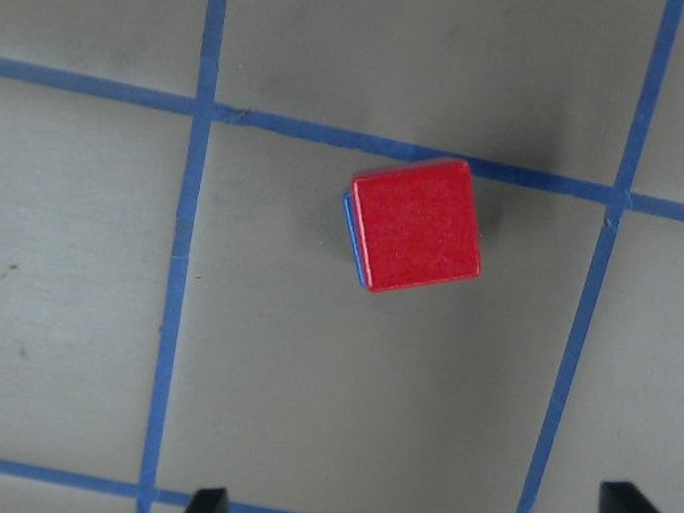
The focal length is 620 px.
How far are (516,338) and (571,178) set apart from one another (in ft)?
0.323

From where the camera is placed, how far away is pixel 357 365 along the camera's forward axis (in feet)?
1.208

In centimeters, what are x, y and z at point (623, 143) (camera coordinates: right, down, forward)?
(15.7, -6.3, 34.0)

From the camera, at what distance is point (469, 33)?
331 mm

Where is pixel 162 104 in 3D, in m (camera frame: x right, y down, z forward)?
(-0.097, -0.083, 0.341)

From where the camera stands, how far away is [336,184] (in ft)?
1.141

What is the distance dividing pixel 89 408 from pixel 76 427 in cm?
1.5

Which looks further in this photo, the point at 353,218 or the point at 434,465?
the point at 434,465

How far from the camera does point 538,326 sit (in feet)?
1.185

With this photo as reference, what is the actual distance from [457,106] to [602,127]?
0.081m

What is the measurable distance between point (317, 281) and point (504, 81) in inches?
5.98

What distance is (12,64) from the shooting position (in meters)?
0.339

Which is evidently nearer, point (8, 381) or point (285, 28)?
point (285, 28)

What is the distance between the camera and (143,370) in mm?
371

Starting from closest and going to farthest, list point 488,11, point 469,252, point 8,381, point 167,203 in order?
point 469,252 < point 488,11 < point 167,203 < point 8,381

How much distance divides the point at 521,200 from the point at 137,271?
0.733ft

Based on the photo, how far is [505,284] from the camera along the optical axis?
1.170 feet

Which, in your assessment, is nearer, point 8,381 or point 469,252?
point 469,252

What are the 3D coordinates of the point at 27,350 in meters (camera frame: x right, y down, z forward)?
(-0.186, 0.056, 0.370)

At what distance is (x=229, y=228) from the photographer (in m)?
0.354

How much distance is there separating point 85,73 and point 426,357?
24.7 cm

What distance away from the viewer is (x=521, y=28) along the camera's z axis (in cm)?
33.0

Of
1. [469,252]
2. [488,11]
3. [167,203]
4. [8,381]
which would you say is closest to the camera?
[469,252]
